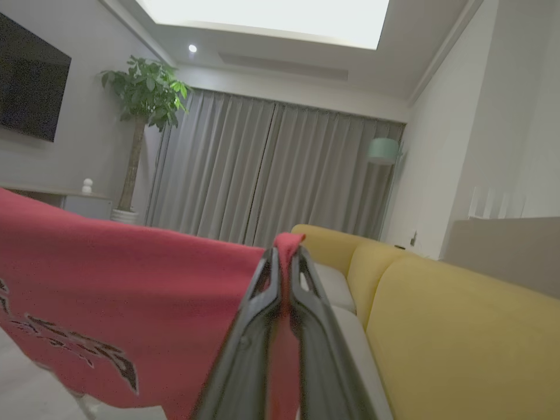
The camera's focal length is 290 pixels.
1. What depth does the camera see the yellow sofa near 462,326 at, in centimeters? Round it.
About 52 cm.
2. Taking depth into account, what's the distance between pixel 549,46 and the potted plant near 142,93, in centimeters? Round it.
About 311 cm.
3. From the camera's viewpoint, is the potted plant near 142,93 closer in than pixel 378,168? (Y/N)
Y.
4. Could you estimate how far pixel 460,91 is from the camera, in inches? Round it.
About 70 in.
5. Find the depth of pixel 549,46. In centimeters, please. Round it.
About 140 cm.
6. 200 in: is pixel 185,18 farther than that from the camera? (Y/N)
N.
